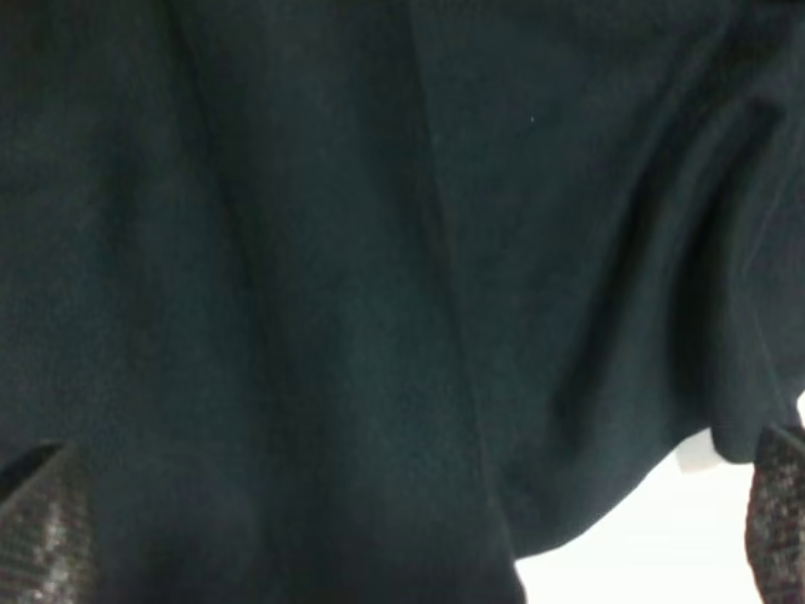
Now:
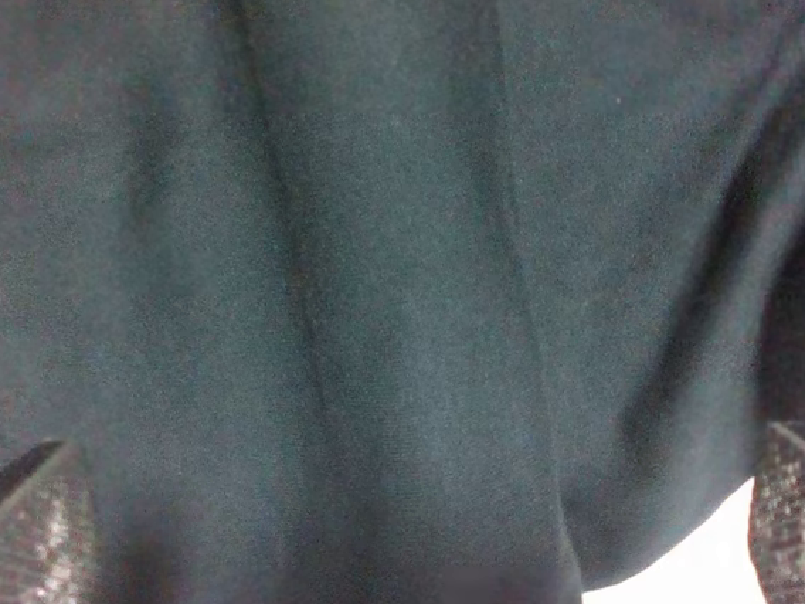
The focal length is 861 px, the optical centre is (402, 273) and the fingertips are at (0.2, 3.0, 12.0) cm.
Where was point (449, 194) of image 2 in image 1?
[374, 211]
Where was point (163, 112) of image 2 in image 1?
[131, 150]
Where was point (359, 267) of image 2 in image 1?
[299, 276]
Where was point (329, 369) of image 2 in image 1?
[285, 367]
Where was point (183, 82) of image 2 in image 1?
[147, 124]
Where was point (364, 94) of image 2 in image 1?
[296, 130]
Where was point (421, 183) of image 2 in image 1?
[348, 203]
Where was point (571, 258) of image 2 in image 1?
[500, 260]
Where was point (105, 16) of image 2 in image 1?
[78, 70]
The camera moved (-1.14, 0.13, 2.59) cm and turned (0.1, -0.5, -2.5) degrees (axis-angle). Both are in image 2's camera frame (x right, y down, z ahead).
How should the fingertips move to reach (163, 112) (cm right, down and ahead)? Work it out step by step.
Same point in image 1: (131, 150)
Lens distortion: small
Corrected for the turn = (131, 150) rotated by (-0.1, 0.5, 2.5) degrees = (145, 140)
Disparity in y = 140 − 112 = 28 px
Pixels from centre = 140 − 273 = -133 px
Depth = (focal length × move down − pixels from centre × move ahead) / disparity = (861 × 0.13 − (-133) × 2.59) / 28 = (111.93 − (-344.47)) / 28 = 456.4 / 28 = 16.3 cm
Right of the camera = (x − centre x) × depth / focal length = (163 − 402) × 16.3 / 861 = -4.5 cm
Down from the camera = (y − centre y) × depth / focal length = (112 − 273) × 16.3 / 861 = -3.0 cm
From the fingertips = (right, down, depth) − fingertips = (-4.5, -3.0, 16.3) − (0.2, 3.0, 12.0) = (-4.7, -6.0, 4.3) cm
Between the fingers? no
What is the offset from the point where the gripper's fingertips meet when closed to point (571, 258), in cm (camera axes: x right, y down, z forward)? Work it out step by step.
Same point in image 1: (500, 260)
Lens distortion: small
Corrected for the turn = (500, 260) rotated by (-0.1, 0.5, 2.5) degrees = (508, 266)
Disparity in x = 508 − 571 = -63 px
Pixels from centre = 508 − 402 = 106 px
Depth = (focal length × move right − pixels from centre × move ahead) / disparity = (861 × (-1.14) − 106 × 2.59) / (-63) = (-981.54 − 274.54) / (-63) = -1256.08 / (-63) = 19.9 cm
Right of the camera = (x − centre x) × depth / focal length = (571 − 402) × 19.9 / 861 = 3.9 cm
Down from the camera = (y − centre y) × depth / focal length = (258 − 273) × 19.9 / 861 = -0.3 cm
From the fingertips = (right, down, depth) − fingertips = (3.9, -0.3, 19.9) − (0.2, 3.0, 12.0) = (3.7, -3.3, 7.9) cm
Between the fingers? no
